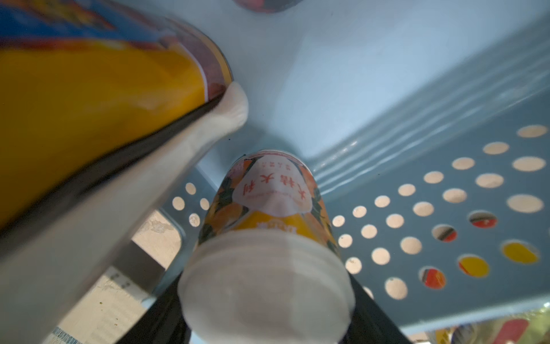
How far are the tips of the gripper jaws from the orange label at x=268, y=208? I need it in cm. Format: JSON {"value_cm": 4.4}
